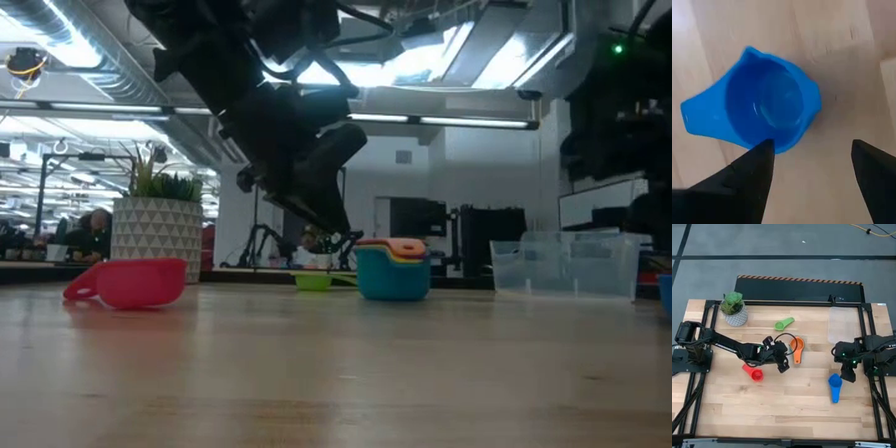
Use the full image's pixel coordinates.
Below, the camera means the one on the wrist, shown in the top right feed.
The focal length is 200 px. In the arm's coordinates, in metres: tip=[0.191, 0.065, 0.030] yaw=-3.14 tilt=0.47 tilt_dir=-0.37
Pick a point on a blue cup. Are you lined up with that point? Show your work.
Blue cup: at (764, 106)
Spot straight below the gripper: (832, 130)
Gap right in the image: about -0.049 m
Gap up in the image: about 0.014 m
Image right, in the arm's axes = (cos(yaw), sin(yaw)) = (cos(-3.14), sin(-3.14)) = (-1.000, -0.002)
Image up, in the arm's axes = (-sin(yaw), cos(yaw)) = (0.002, -1.000)
Move = gap right * image right + gap up * image up = -0.049 * (-1.000, -0.002) + 0.014 * (0.002, -1.000) = (0.049, -0.014) m
New position = tip + move = (0.191, 0.065) + (0.049, -0.014) = (0.240, 0.051) m
Length of the move = sqrt(0.049^2 + (-0.014)^2) = 0.051 m
Lined up (within 0.02 m)? 0.051 >= 0.02, so no
